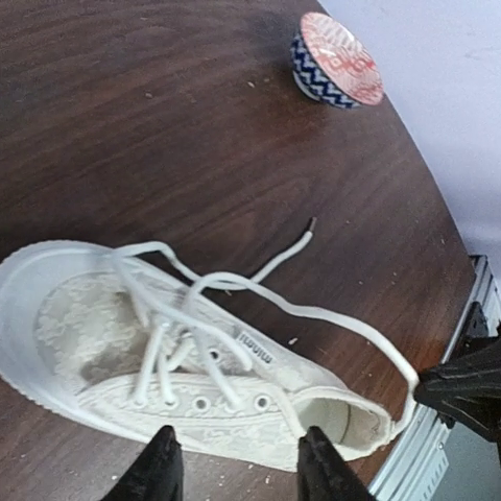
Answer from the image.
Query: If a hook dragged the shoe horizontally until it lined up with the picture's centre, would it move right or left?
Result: right
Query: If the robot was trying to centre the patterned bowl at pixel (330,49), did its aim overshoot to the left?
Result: yes
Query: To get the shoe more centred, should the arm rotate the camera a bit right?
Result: no
